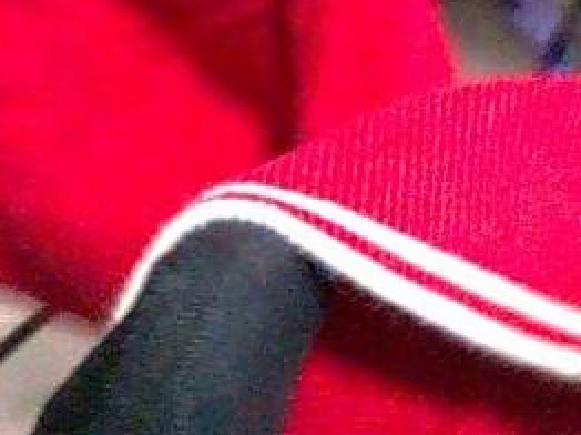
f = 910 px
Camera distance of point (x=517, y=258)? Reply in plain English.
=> In camera coordinates, point (x=517, y=258) has a depth of 0.10m.
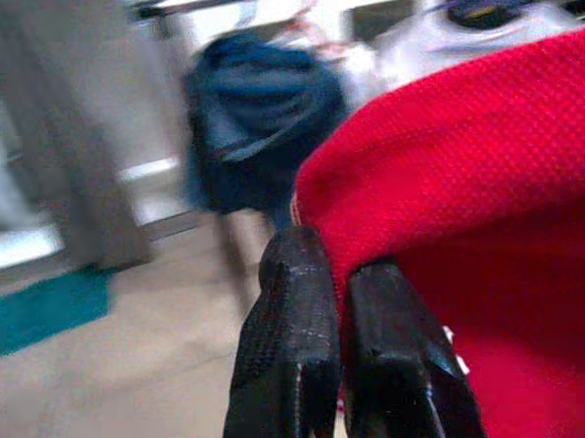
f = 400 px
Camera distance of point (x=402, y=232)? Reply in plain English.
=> In camera coordinates, point (x=402, y=232) has a depth of 0.07m.
